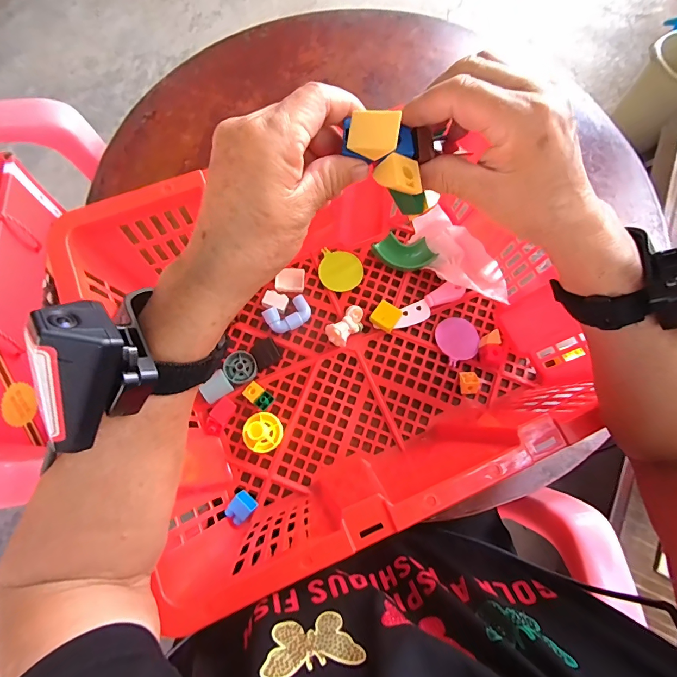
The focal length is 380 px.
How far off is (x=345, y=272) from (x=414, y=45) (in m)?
0.442

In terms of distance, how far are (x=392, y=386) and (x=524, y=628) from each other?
0.871 feet

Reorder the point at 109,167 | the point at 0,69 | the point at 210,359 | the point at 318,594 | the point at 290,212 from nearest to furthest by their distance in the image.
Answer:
the point at 290,212, the point at 210,359, the point at 318,594, the point at 109,167, the point at 0,69

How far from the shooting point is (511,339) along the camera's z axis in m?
0.484

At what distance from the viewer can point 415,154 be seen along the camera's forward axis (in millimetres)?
217

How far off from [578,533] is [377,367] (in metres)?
0.274

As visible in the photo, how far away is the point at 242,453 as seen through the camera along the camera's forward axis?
433mm

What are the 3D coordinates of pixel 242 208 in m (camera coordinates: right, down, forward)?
(-0.046, -0.063, 0.182)

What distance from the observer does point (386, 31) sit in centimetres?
62.6

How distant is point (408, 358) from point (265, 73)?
0.505 meters

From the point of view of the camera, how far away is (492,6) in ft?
4.245

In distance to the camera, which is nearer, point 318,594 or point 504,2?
point 318,594

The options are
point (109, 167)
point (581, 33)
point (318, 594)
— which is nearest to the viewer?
point (318, 594)

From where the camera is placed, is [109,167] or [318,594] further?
[109,167]

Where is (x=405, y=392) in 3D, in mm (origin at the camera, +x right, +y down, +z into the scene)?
(81, 65, 455)

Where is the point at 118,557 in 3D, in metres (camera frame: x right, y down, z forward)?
(-0.125, 0.125, 0.214)

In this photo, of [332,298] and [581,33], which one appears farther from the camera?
[581,33]

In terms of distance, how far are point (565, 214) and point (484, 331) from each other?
28.9 cm

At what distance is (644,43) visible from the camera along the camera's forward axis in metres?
1.272

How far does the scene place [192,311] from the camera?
0.640 feet

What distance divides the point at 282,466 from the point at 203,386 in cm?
12.7

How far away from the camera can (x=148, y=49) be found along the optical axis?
1250 millimetres

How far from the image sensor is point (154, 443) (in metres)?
0.212
